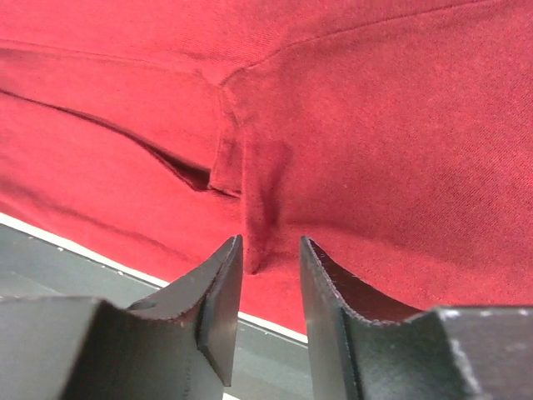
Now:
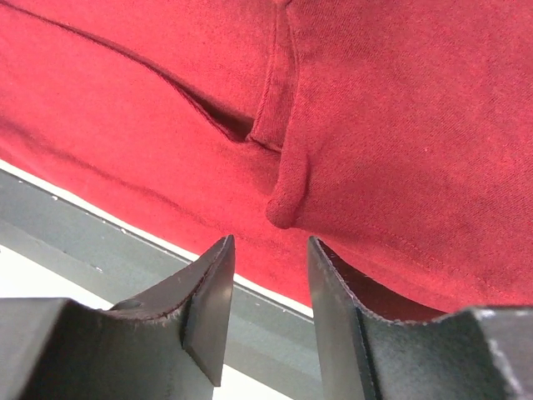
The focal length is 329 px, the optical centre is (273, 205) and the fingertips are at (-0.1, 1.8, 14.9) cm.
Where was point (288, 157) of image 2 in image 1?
[247, 199]
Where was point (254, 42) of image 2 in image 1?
[207, 111]
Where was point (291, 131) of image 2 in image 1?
[246, 179]
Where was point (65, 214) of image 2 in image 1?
[70, 263]
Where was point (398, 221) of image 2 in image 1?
[343, 245]
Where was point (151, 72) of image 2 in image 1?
[128, 140]
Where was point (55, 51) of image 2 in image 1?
[54, 128]
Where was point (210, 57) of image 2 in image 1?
[174, 124]
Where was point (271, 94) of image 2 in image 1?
[222, 150]
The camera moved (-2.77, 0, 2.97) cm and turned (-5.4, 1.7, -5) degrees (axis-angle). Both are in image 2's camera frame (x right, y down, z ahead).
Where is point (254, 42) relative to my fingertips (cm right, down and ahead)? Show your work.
Same point in image 1: (207, 111)
Lens distortion: small
Corrected for the turn = (207, 111) rotated by (5.4, -1.7, 5) degrees = (205, 70)
Parallax in x = 205 - 254 = -49 px
Pixels from centre = 205 - 273 = -68 px
Depth = (focal length * move right - pixels from centre * move ahead) / parallax = (329 * (-2.77) - (-68) * 2.97) / (-49) = (-911.33 - (-201.96)) / (-49) = -709.37 / (-49) = 14.5 cm
Right of the camera = (x - centre x) * depth / focal length = (254 - 273) * 14.5 / 329 = -0.8 cm
Down from the camera = (y - centre y) * depth / focal length = (42 - 205) * 14.5 / 329 = -7.2 cm
From the fingertips = (right, down, depth) - fingertips = (-0.8, -7.2, 14.5) - (-0.1, 1.8, 14.9) = (-0.7, -9.0, -0.4) cm
Between the fingers? no
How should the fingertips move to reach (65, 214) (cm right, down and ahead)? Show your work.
Same point in image 1: (70, 263)
Lens distortion: small
Corrected for the turn = (70, 263) rotated by (5.4, -1.7, 5) degrees = (55, 214)
Parallax in x = 55 - 65 = -10 px
Pixels from centre = 55 - 273 = -218 px
Depth = (focal length * move right - pixels from centre * move ahead) / parallax = (329 * (-2.77) - (-218) * 2.97) / (-10) = (-911.33 - (-647.46)) / (-10) = -263.87 / (-10) = 26.4 cm
Right of the camera ≈ -16.9 cm
Down from the camera ≈ 0.8 cm
From the fingertips = (right, down, depth) - fingertips = (-16.9, 0.8, 26.4) - (-0.1, 1.8, 14.9) = (-16.8, -1.0, 11.5) cm
Between the fingers? no
